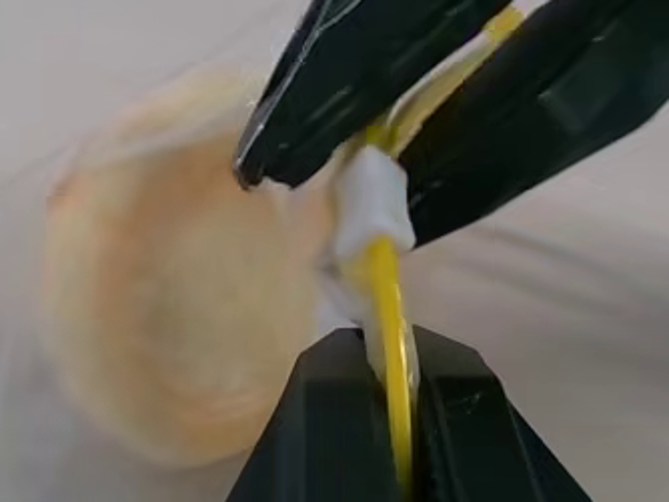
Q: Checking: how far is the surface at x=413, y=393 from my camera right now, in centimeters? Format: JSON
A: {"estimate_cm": 7.3}
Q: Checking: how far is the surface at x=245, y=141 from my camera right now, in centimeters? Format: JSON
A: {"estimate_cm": 9.7}
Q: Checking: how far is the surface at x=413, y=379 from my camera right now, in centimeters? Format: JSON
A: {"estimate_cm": 7.4}
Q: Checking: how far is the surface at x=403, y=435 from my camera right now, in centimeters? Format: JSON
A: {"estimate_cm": 6.9}
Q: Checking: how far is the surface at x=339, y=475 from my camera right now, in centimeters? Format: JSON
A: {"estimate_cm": 6.3}
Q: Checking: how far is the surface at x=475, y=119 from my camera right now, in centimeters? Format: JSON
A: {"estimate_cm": 9.8}
